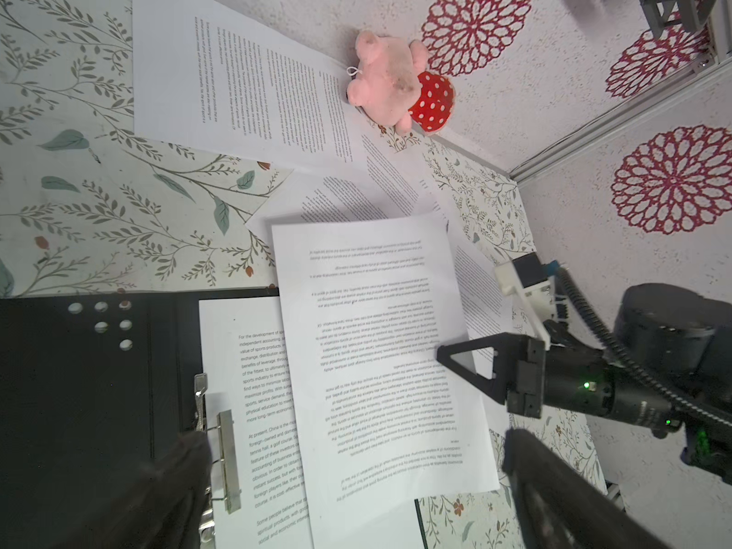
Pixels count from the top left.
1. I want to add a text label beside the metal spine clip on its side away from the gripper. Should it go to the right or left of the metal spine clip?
Left.
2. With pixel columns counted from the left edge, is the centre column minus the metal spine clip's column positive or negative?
Positive.
